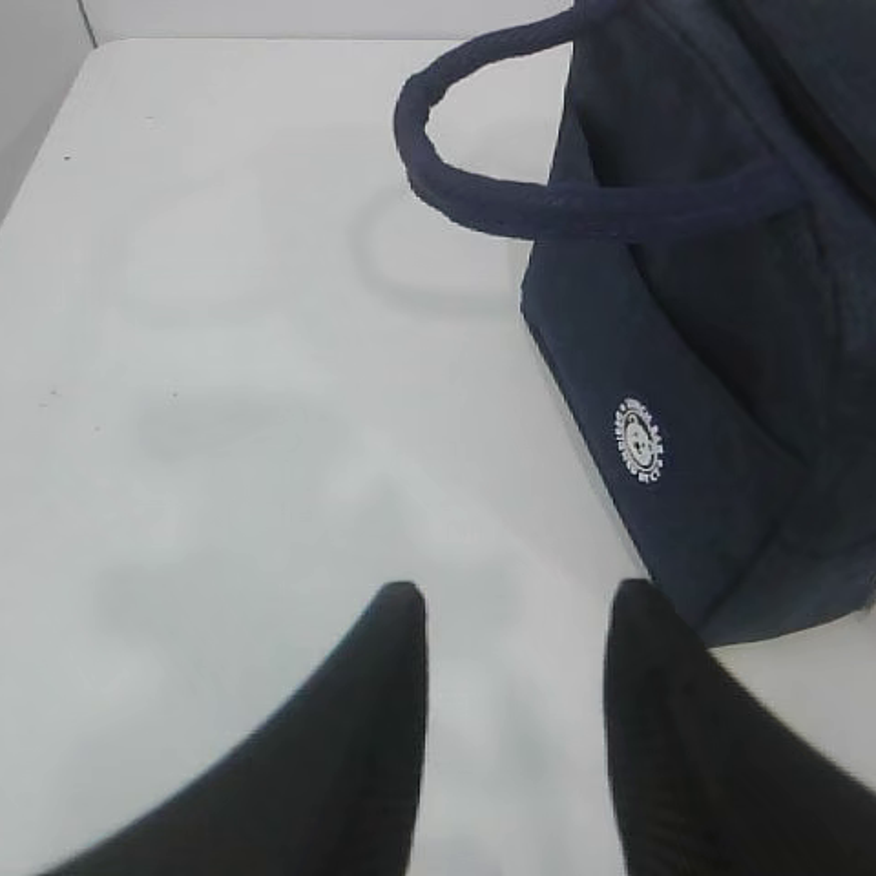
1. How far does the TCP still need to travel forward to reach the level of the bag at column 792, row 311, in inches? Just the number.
6.2
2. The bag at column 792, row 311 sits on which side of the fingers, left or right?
right
